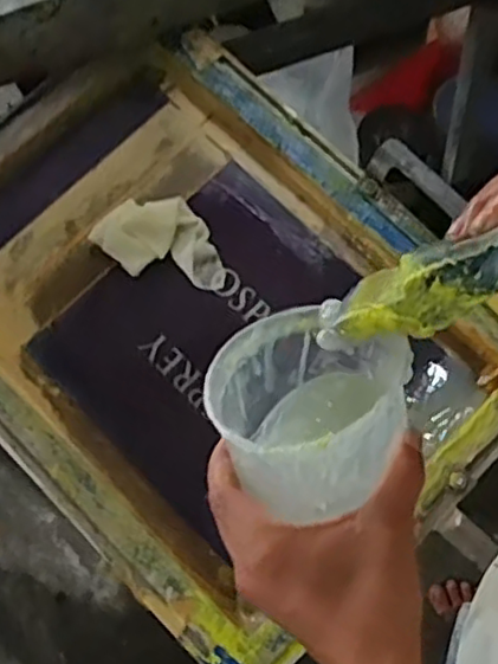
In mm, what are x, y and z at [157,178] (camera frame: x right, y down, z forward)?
(-85, -142, 760)

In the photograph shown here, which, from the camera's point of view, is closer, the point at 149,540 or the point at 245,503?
the point at 245,503

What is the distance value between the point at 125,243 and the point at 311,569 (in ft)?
1.43

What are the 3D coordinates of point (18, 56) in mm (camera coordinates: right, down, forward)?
(-210, -248, 763)

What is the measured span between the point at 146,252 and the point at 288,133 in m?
0.17

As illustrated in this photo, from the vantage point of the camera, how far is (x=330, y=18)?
862 millimetres

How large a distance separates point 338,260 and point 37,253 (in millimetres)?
282

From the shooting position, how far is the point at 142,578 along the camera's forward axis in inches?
23.98

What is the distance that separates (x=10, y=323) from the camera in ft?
2.41

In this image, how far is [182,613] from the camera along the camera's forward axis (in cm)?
59.4

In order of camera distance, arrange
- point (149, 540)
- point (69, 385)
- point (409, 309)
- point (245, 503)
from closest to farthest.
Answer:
point (409, 309), point (245, 503), point (149, 540), point (69, 385)

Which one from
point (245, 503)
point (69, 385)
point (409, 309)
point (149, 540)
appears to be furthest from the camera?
point (69, 385)

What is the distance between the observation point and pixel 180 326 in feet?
2.32

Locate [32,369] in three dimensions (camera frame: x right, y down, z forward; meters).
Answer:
(-0.196, 0.038, 0.710)

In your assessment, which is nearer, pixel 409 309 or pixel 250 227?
pixel 409 309

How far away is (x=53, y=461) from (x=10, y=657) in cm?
85.9

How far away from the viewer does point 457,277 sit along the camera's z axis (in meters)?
0.30

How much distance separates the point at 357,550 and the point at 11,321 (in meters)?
0.48

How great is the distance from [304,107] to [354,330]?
3.459 feet

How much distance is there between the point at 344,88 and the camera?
112.3 cm

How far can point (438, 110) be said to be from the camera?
3.844 feet

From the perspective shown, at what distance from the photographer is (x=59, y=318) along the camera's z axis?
0.71 m

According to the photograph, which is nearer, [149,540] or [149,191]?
[149,540]
